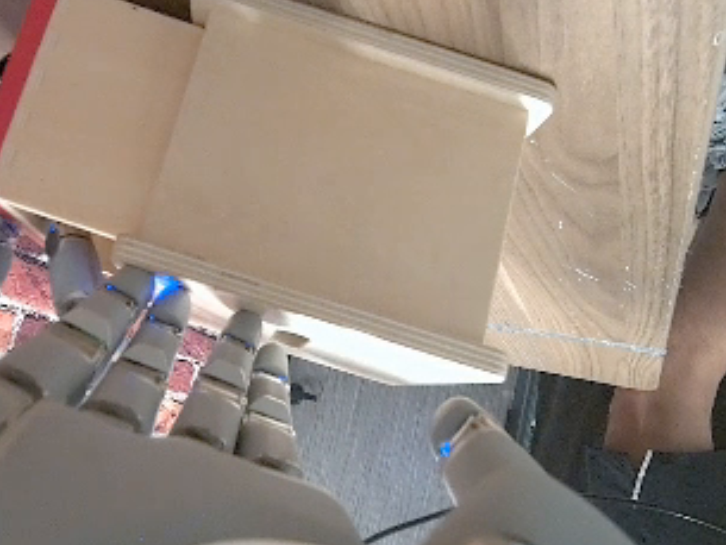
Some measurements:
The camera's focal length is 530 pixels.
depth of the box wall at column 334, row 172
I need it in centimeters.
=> About 20 centimeters.
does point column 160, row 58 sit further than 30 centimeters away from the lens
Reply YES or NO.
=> NO
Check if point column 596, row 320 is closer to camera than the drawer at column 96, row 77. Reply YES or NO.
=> NO
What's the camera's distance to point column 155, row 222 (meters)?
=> Looks like 0.18 meters.
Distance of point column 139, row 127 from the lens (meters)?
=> Somewhere near 0.20 meters.
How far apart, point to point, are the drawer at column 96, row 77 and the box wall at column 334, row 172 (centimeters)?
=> Around 10 centimeters.
